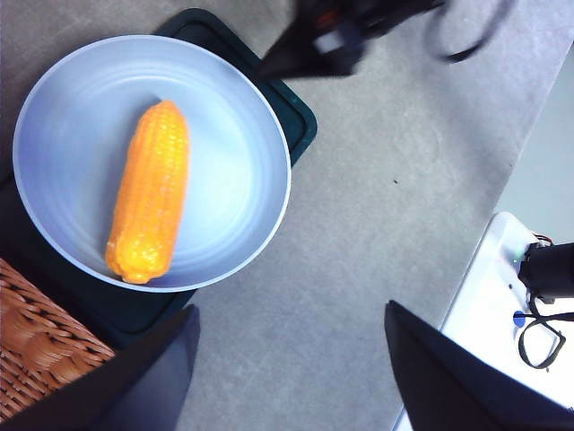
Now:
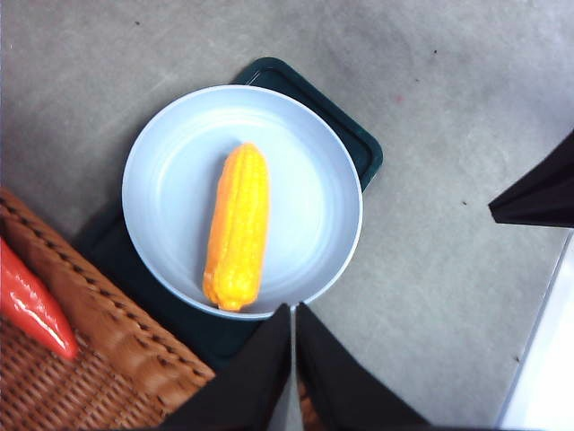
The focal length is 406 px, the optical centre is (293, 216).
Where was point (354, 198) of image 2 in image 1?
[283, 171]
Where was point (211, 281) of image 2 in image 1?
[113, 250]
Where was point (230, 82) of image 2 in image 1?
[153, 32]
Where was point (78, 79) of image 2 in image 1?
out of view
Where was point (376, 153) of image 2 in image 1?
[310, 124]
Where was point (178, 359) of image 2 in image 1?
[70, 337]
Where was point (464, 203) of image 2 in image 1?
[395, 181]
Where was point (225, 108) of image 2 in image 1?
[143, 60]
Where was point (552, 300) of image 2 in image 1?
[470, 279]
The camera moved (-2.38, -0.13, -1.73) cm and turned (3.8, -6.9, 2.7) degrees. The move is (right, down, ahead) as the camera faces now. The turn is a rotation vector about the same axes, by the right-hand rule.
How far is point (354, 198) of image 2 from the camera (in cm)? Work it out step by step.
Same point in image 1: (283, 171)
Lens distortion: small
With the camera's turn undone = (283, 171) rotated by (-3.8, 6.9, -2.7) degrees = (330, 197)
Disparity in x = 330 - 354 = -24 px
Pixels from centre = 330 - 293 = 37 px
Depth = (focal length * move right - pixels from centre * move ahead) / disparity = (406 * (-2.38) - 37 * (-1.73)) / (-24) = (-966.28 - (-64.01)) / (-24) = -902.27 / (-24) = 37.6 cm
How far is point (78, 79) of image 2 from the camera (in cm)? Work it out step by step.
Same point in image 1: out of view, so can't triangulate
Depth ~ 36.4 cm
